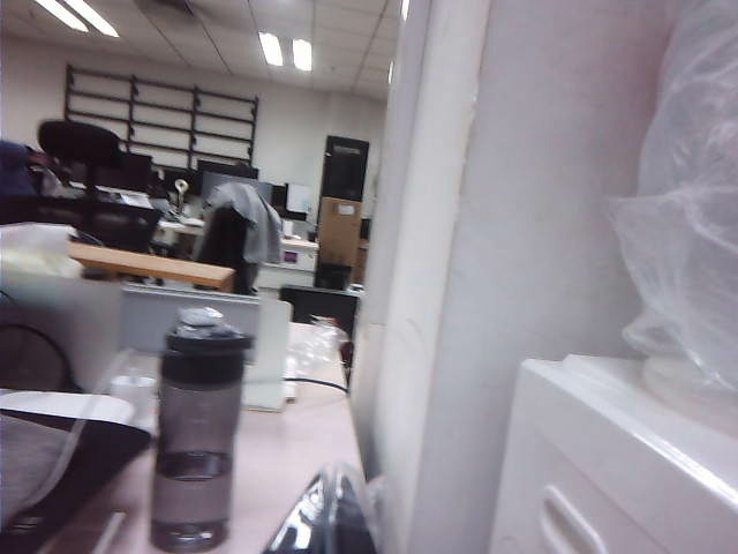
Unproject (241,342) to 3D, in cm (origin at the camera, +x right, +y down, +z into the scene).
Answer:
(-11.6, 5.4, 44.4)

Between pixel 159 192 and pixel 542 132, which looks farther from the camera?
pixel 159 192

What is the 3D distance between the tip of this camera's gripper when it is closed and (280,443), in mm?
619

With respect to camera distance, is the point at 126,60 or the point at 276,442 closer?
the point at 276,442

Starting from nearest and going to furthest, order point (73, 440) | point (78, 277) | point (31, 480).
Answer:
point (31, 480) → point (73, 440) → point (78, 277)

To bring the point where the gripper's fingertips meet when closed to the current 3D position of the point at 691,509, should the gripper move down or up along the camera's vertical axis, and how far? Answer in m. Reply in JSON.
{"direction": "down", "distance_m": 0.072}

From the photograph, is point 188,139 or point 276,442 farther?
point 188,139

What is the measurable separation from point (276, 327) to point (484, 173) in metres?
0.42

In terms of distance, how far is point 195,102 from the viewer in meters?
5.44

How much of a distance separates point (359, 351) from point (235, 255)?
2553 millimetres

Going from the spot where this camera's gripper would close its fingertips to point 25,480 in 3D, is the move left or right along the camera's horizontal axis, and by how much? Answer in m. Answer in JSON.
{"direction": "left", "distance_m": 0.258}

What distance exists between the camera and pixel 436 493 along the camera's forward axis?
1.624 feet

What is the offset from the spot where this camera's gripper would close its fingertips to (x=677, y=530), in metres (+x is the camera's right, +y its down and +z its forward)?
(0.155, 0.085, 0.162)

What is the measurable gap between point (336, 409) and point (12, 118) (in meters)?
5.96

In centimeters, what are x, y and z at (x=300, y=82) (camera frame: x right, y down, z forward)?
(-82.7, -206.8, 553.9)

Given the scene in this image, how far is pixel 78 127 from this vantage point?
1.75m

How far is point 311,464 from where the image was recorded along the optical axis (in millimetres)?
634

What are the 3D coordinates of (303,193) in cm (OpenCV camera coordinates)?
(-80.5, -91.7, 562.1)

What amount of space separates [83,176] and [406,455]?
6.196 ft

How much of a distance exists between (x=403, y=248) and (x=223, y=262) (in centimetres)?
272.9

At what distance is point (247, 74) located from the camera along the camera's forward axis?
17.940 feet

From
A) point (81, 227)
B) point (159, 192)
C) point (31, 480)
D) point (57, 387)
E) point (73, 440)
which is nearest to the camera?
point (31, 480)

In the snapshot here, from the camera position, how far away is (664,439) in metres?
0.28

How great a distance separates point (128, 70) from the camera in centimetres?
531.4

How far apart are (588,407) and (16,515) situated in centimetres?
40.2

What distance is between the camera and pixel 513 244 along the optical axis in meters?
0.47

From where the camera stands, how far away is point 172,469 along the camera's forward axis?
442 millimetres
